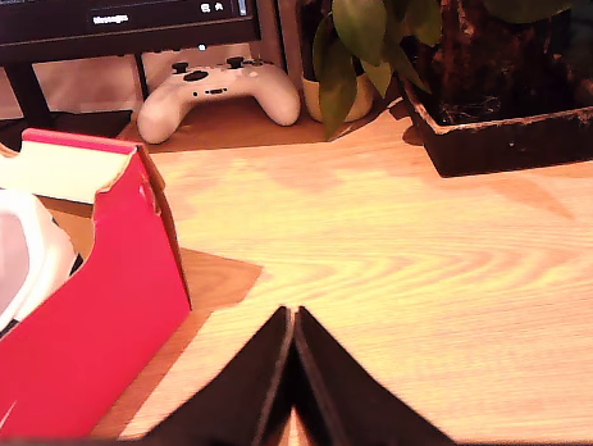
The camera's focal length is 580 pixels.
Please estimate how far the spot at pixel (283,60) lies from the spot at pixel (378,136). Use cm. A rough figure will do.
About 13 cm, straight-line.
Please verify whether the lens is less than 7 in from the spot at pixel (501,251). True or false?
False.
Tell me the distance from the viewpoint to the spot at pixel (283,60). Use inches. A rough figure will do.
Roughly 22 in.
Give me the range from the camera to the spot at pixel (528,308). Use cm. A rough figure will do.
Close to 32 cm.
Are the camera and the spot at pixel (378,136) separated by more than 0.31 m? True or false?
True.
